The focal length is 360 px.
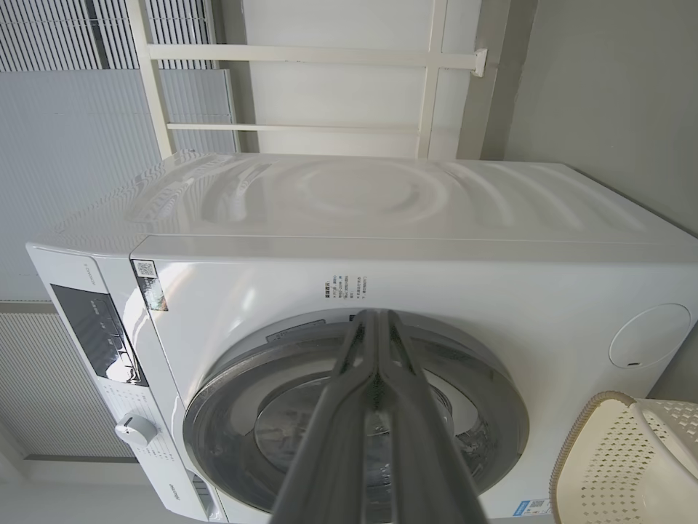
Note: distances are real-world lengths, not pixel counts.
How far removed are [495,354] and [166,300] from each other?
0.384 metres

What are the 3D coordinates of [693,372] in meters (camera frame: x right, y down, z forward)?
(0.440, 0.142, 0.414)

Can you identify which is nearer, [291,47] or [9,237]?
[291,47]

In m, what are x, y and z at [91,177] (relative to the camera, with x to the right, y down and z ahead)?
(-0.794, -0.260, 1.110)

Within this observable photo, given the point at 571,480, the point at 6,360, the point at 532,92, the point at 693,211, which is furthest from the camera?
the point at 6,360

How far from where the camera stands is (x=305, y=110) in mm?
1032

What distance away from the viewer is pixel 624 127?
0.535 meters

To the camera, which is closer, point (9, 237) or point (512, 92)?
point (512, 92)

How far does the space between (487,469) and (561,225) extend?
1.113 feet

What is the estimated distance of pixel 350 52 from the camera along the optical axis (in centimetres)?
91.6

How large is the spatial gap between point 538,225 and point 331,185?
0.291 meters

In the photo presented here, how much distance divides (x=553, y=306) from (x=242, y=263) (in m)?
0.340

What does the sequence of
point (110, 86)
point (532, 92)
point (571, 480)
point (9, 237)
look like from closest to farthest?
point (571, 480)
point (532, 92)
point (110, 86)
point (9, 237)

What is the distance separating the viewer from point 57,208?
1162mm

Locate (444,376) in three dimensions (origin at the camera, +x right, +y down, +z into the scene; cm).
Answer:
(10.5, 12.5, 38.0)

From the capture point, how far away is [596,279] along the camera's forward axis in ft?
1.185

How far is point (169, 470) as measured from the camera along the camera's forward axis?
0.575m

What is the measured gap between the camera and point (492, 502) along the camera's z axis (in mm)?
603

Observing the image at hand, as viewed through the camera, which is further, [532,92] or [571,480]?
[532,92]

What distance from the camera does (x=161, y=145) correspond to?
0.970 meters

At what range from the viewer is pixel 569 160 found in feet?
2.203

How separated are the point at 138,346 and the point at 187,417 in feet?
0.343

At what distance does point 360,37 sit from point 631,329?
3.041 ft
